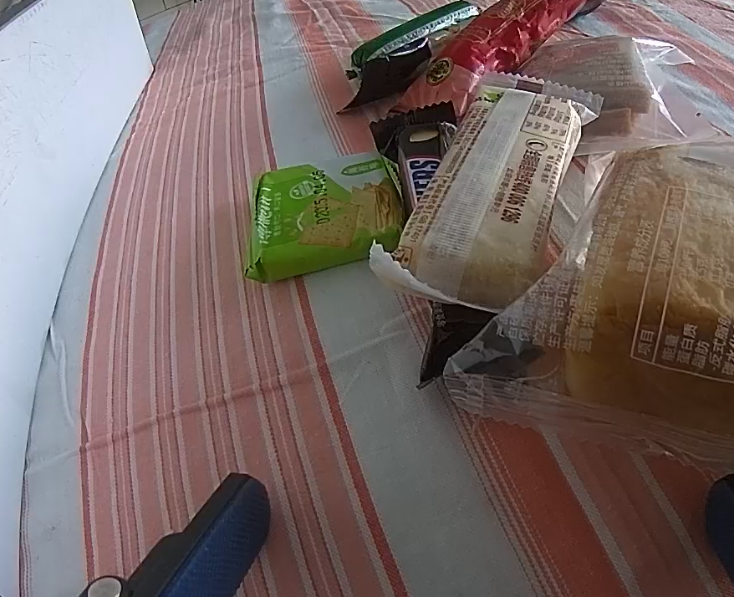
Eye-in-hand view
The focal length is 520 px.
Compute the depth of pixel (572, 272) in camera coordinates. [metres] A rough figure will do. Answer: Depth: 0.10 metres.
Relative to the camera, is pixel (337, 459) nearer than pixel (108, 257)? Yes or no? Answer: yes
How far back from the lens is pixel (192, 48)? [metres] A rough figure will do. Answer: That's 0.36 metres.
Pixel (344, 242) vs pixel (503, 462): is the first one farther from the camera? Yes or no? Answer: yes
